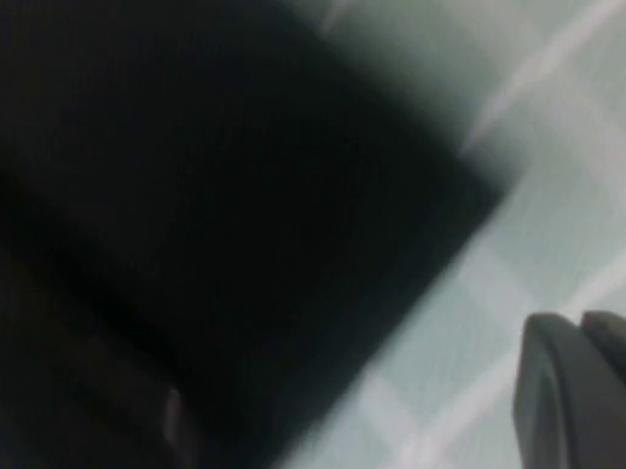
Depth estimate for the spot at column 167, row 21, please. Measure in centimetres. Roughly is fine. 22 centimetres
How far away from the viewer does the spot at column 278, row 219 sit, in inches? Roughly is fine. 8 inches
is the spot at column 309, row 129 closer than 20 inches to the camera Yes
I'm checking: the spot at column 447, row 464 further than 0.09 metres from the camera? Yes
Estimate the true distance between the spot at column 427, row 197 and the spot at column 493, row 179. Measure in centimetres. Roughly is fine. 2 centimetres
